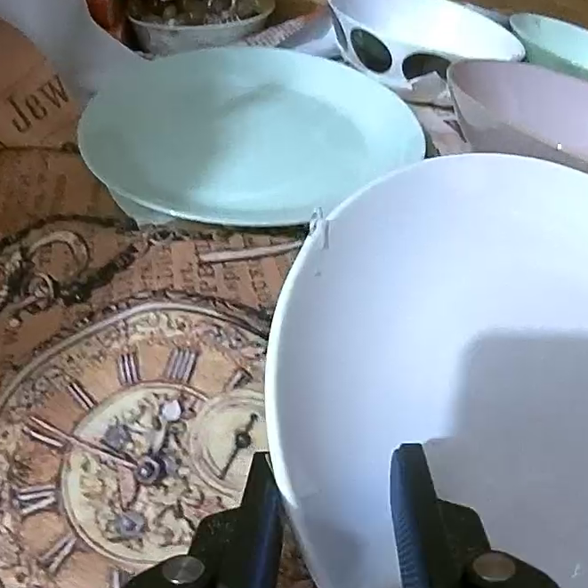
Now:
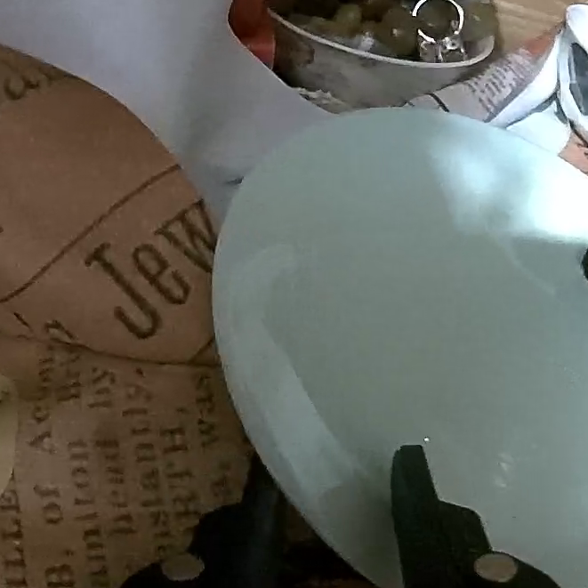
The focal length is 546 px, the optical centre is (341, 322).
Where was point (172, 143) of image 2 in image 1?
[43, 56]
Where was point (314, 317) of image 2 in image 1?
[94, 120]
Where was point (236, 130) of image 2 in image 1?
[92, 66]
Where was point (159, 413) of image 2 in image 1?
[23, 168]
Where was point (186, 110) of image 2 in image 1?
[55, 48]
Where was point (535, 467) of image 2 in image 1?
[199, 184]
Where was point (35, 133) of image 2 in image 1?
out of view
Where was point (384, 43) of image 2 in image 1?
[185, 21]
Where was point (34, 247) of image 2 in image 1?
out of view
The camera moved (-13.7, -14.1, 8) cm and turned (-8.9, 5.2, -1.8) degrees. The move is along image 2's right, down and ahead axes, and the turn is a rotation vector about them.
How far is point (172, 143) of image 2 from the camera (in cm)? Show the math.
Same point in image 1: (43, 56)
Lens distortion: too large to triangulate
Depth by eye ≈ 11.4 cm
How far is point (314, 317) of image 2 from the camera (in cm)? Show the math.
Same point in image 1: (94, 120)
Lens distortion: too large to triangulate
Depth by eye ≈ 13.2 cm
